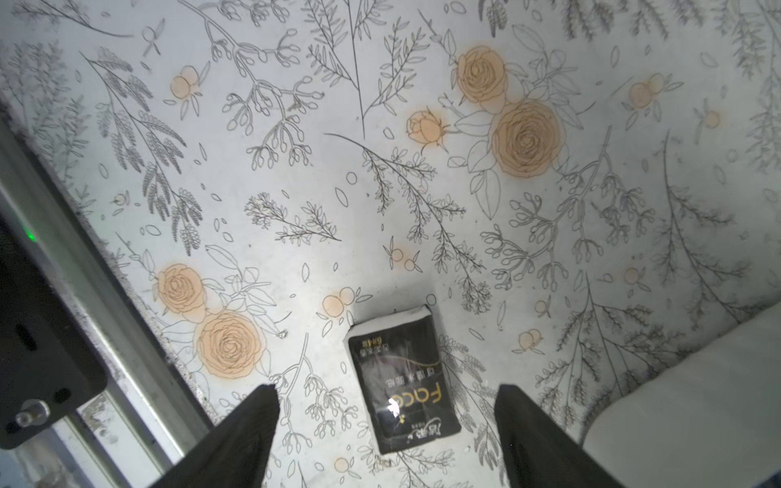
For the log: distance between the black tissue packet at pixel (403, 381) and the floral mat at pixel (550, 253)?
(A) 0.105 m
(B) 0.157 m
A
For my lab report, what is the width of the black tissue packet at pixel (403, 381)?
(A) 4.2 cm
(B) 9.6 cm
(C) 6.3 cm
A
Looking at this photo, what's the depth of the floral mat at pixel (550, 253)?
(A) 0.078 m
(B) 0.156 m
B
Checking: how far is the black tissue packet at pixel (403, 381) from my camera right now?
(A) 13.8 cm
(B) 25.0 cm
A
